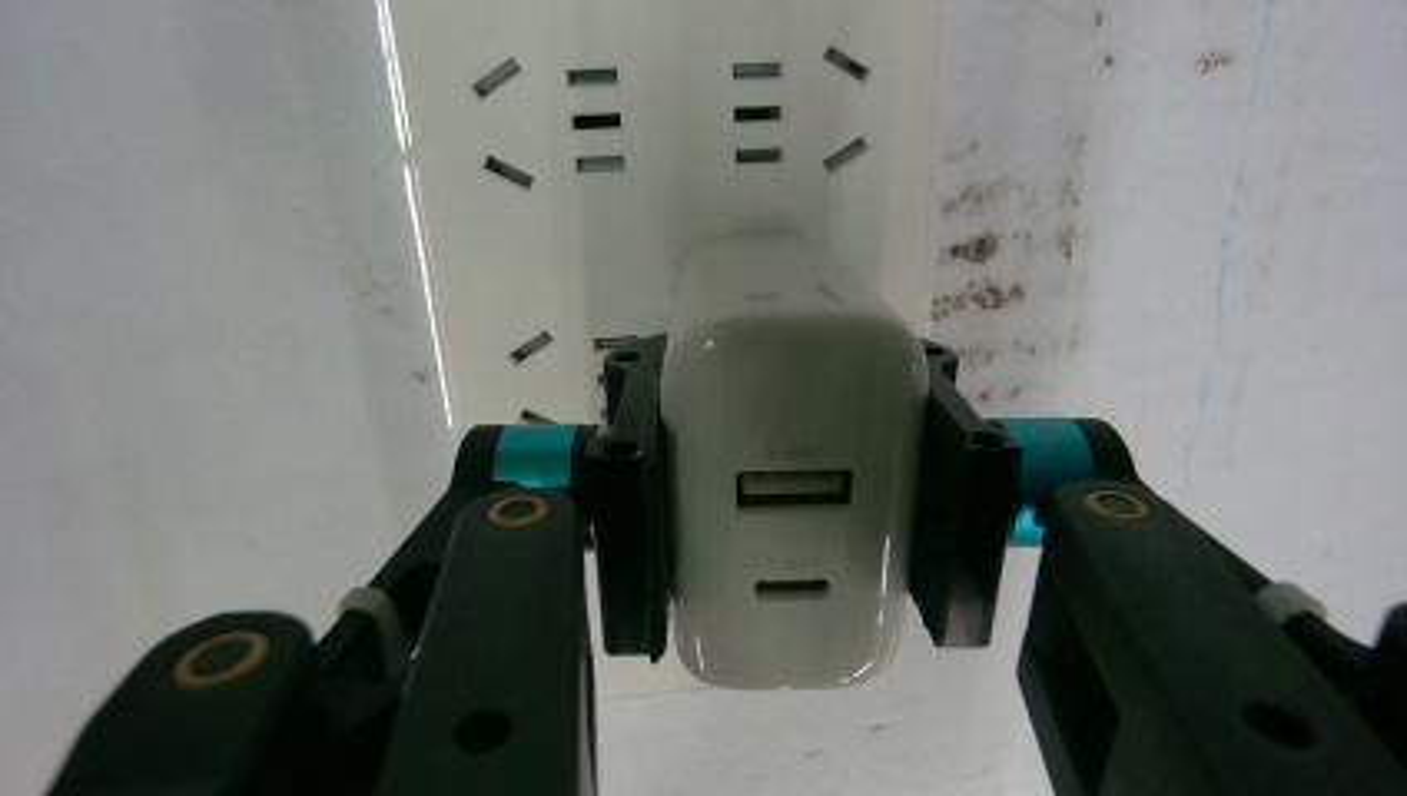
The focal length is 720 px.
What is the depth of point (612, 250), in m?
0.118
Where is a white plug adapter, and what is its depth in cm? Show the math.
Position in the image: (794, 389)
Edges: (672, 453), (916, 476)
Size in the image = sqrt((916 - 672)^2 + (476 - 453)^2) = 245 px
Actual size: about 3.1 cm
Distance from the camera = focal length * actual size / size in the image = 720 * 3.1 / 245 = 9.1 cm
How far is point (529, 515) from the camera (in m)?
0.073
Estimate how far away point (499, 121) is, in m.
0.110
